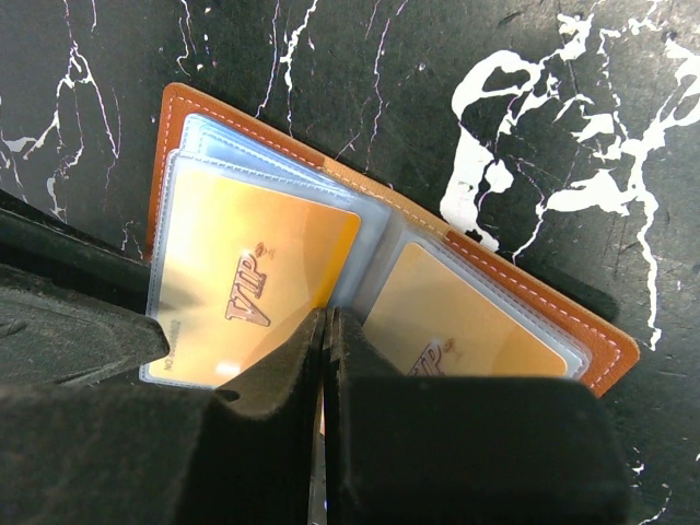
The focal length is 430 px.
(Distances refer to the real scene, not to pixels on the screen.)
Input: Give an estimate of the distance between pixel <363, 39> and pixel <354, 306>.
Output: About 7.8 centimetres, straight-line.
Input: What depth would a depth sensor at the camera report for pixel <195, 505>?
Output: Close to 3.2 centimetres.
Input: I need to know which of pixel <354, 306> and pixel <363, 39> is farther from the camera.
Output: Probably pixel <354, 306>.
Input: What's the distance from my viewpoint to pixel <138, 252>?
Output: Roughly 18.4 centimetres from the viewpoint.
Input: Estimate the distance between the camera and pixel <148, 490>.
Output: Around 2.9 centimetres.
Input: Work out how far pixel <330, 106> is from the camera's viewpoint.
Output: 12.7 centimetres, roughly.
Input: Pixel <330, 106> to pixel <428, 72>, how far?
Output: Roughly 3.0 centimetres.
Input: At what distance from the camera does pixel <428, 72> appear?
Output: 11.4 centimetres from the camera.
